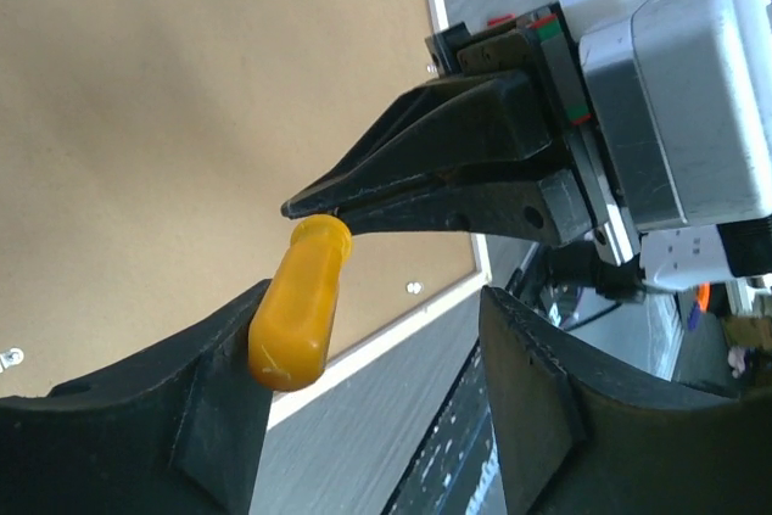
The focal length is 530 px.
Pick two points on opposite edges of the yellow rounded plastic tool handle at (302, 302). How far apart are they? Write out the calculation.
True size ≈ 1.6 cm
Endpoints: (264, 294), (333, 310)
Size in the image = √((333 - 264)² + (310 - 294)²) = 71 px
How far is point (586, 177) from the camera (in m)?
0.146
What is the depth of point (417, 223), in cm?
19.2
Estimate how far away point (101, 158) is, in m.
0.292
